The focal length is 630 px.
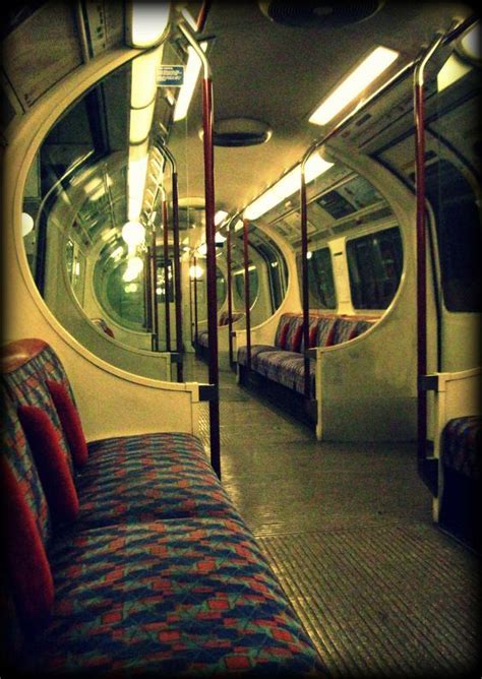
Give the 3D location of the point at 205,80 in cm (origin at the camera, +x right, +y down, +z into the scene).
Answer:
(-18, -131, 318)

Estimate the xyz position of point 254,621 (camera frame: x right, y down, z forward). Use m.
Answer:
(0.03, 0.66, 1.46)

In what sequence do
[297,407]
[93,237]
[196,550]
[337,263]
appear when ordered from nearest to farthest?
[196,550] < [297,407] < [337,263] < [93,237]

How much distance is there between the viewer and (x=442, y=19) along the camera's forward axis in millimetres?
3867

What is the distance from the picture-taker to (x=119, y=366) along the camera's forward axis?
6406 millimetres

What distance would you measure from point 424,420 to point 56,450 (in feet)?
7.05

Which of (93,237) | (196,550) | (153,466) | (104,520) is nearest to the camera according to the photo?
(196,550)

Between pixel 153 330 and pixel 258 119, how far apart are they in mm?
6055

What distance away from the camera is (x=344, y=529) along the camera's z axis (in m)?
3.55

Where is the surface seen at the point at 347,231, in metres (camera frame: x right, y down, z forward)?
(1.47, -1.50, 8.66)

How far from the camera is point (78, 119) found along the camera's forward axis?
5.29 m

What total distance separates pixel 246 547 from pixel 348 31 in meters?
3.55

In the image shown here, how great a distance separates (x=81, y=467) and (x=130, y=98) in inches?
114

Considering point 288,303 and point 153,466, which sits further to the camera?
point 288,303

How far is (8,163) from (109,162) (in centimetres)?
340

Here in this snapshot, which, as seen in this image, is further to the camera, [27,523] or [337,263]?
[337,263]

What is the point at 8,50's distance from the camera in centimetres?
268

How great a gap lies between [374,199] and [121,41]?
4577mm

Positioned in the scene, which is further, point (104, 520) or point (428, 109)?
point (428, 109)

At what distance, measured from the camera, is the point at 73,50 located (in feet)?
10.1

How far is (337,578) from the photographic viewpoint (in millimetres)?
2904

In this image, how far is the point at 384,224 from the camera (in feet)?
24.5

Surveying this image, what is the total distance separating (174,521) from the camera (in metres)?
2.14
